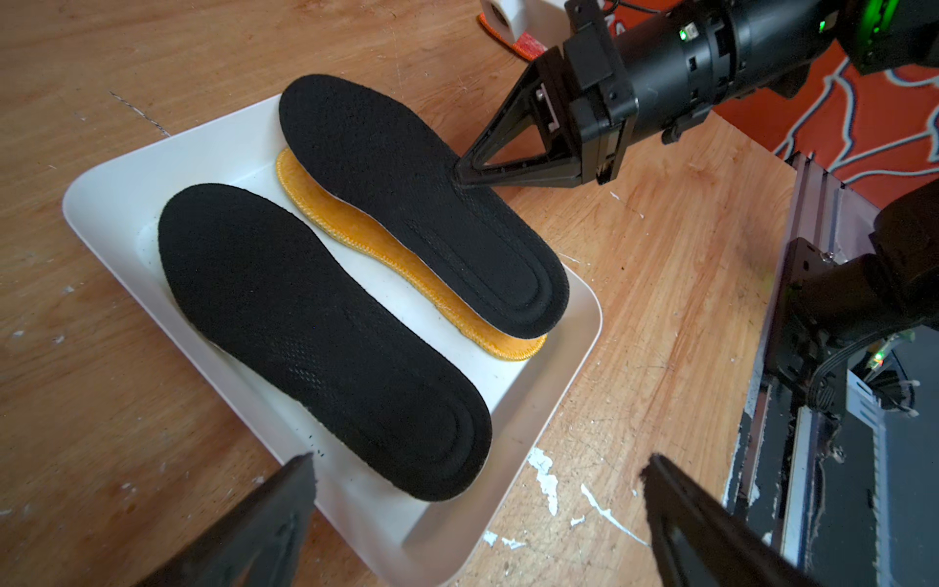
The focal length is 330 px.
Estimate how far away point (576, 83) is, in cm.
17.3
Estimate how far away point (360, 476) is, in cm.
17.9
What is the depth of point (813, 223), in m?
0.424
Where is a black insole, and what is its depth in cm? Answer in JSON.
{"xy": [262, 288], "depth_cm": 18.9}
